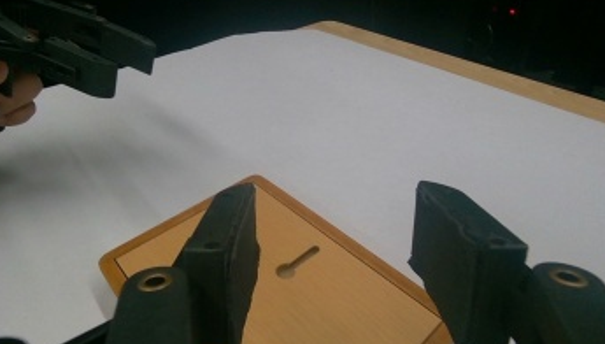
**Question:** So how far away from us is the point at x=472, y=258 in this picture, in cm?
**Answer:** 7.0 cm, roughly.

**Question:** How far does the camera sit from the point at x=272, y=285, in cm?
**Answer:** It's roughly 21.6 cm from the lens.

**Question:** Compute the depth of the point at x=409, y=32 in camera coordinates. Report lengths in cm.
**Answer:** About 142.0 cm.

**Question:** Depth of the point at x=486, y=276 from the viewer, in cm?
**Answer:** Close to 6.9 cm.

**Question:** Tell me: the point at x=111, y=146 or the point at x=16, y=325, which is nearer the camera?
**Answer:** That's the point at x=16, y=325.

**Question:** What's the spatial distance between the point at x=272, y=285 and the point at x=16, y=325, in cm?
**Answer:** 14.9 cm

